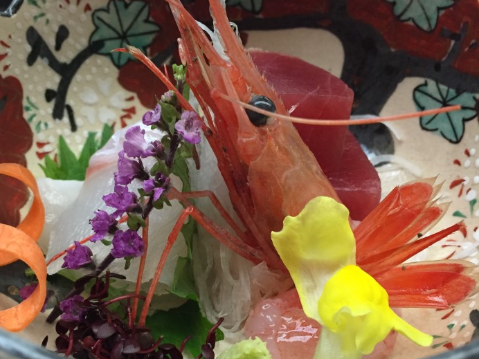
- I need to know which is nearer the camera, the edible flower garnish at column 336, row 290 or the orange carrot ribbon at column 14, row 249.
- The edible flower garnish.
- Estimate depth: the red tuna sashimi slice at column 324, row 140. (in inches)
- 9.1 inches.
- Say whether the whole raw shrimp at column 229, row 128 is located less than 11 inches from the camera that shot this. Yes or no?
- Yes.
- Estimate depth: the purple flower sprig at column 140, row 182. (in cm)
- 21.0 centimetres.
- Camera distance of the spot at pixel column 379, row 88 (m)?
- 0.266 metres.
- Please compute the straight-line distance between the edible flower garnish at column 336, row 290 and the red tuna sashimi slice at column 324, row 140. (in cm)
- 5.7 centimetres.
